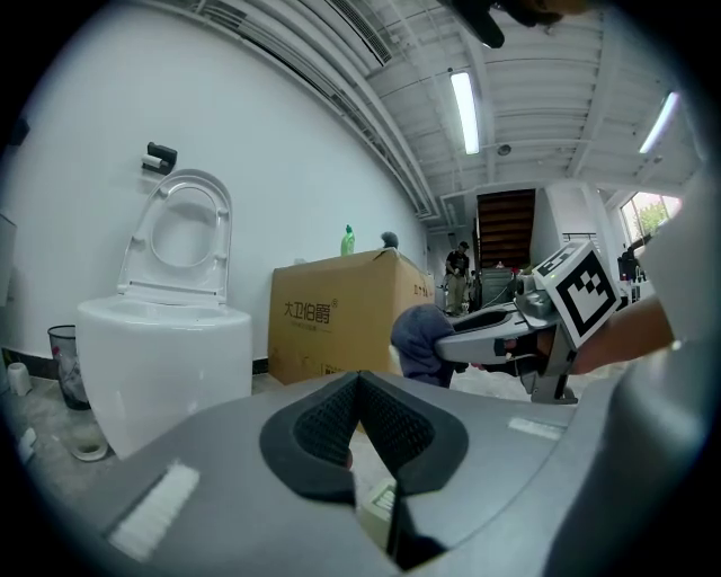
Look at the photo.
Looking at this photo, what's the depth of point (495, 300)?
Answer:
About 7.7 feet.
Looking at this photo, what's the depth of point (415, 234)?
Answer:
About 11.4 feet.
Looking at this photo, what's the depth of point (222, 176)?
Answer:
About 2.3 feet.
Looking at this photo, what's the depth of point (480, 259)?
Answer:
About 11.2 feet.
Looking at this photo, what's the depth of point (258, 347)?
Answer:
About 2.9 feet.
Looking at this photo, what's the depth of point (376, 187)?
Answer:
About 7.0 feet.
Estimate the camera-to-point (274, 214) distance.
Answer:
About 3.2 feet.
